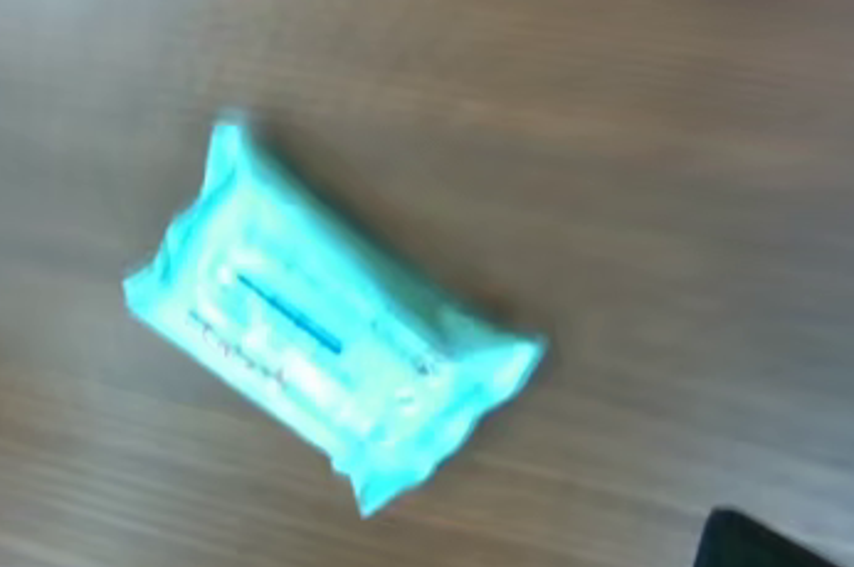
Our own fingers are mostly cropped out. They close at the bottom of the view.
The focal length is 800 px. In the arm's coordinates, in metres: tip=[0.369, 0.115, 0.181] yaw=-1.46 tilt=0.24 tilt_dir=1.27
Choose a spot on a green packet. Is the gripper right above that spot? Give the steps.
Green packet: pixel (270, 289)
Going straight down, the gripper lands at: (438, 174)
Gap right in the picture: about -0.051 m
Gap up in the picture: about -0.036 m
Picture right, in the arm's axes = (cos(yaw), sin(yaw)) = (cos(-1.46), sin(-1.46)) = (0.111, -0.994)
Picture up, in the arm's axes = (-sin(yaw), cos(yaw)) = (0.994, 0.111)
Move = gap right * picture right + gap up * picture up = -0.051 * (0.111, -0.994) + (-0.036) * (0.994, 0.111) = (-0.041, 0.047) m
Goal = tip + move = (0.369, 0.115) + (-0.041, 0.047) = (0.328, 0.162) m
Distance to move = sqrt((-0.041)^2 + 0.047^2) = 0.062 m
Lined up (within 0.02 m)? 0.062 >= 0.02, so no
